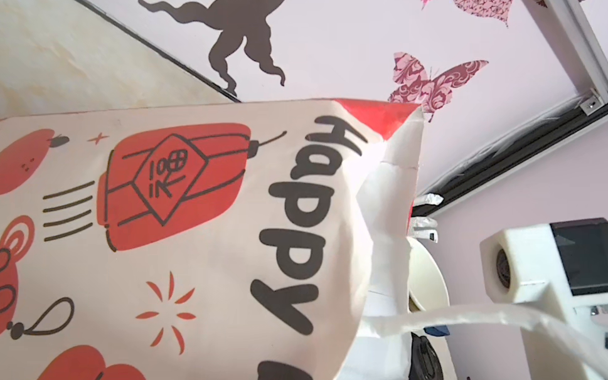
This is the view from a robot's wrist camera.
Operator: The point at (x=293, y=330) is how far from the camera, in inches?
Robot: Around 4.8 in
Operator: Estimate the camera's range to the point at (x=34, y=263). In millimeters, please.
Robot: Around 159 mm
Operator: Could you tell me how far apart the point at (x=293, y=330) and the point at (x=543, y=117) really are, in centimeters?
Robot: Around 97.5 cm
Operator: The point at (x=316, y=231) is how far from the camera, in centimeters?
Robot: Around 13.8 cm
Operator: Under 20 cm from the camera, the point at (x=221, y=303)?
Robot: Yes
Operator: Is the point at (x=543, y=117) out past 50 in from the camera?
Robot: No
